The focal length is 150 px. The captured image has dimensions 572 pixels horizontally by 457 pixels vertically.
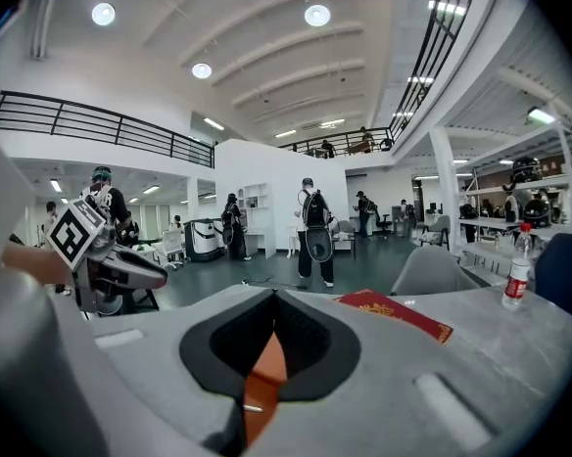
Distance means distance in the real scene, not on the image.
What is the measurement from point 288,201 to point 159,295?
10.790 ft

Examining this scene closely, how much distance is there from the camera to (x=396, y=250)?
10.337 ft

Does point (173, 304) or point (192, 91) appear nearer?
point (173, 304)

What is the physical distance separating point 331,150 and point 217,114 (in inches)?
188.23

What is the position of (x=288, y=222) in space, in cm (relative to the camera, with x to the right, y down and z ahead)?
(6.3, -14.8, 373.9)

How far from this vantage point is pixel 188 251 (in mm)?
3374

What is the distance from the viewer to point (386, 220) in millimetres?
4924

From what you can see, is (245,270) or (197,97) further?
(197,97)

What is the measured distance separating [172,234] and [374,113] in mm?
8299

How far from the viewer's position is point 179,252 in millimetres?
3295

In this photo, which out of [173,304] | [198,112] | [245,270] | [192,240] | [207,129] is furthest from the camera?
[207,129]

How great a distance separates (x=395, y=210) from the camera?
4.737 metres

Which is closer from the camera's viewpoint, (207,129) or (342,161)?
(342,161)

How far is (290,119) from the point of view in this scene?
6.635 m

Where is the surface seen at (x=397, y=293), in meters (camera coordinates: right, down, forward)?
(0.534, 0.317, 0.599)

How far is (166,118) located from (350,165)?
5.873 metres

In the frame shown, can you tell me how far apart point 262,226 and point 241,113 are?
19.969 feet

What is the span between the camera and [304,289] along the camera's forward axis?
2017 mm

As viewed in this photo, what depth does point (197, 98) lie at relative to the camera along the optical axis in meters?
3.631

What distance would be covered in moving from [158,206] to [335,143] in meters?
7.915

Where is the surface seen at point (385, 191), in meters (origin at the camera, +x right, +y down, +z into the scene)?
(3.662, -1.304, 4.780)

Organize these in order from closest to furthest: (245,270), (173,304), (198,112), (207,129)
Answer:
(173,304) < (245,270) < (198,112) < (207,129)

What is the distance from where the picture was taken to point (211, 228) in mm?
3564
